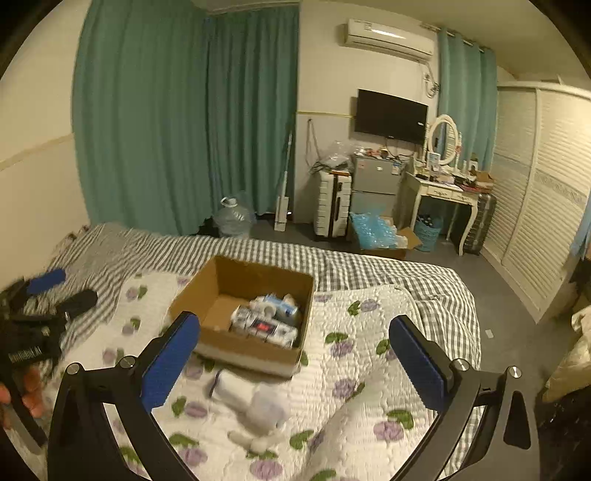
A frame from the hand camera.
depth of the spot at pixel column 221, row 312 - 47.3 cm
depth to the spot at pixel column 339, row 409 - 32.4 cm
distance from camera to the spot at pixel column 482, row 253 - 192.1 cm
